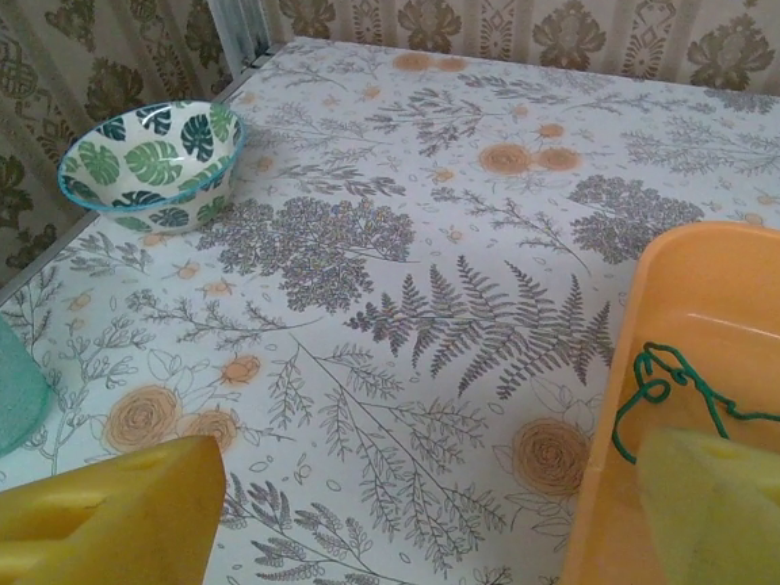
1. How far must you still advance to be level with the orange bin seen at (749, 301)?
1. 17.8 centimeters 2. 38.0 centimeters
1
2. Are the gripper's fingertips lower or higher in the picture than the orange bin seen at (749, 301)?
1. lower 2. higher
1
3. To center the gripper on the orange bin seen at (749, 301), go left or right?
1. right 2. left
1
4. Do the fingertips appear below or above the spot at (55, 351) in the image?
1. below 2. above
1
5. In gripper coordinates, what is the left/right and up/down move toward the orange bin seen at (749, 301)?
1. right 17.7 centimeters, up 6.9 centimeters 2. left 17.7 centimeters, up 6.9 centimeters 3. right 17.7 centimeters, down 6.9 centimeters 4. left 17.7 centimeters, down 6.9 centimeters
3
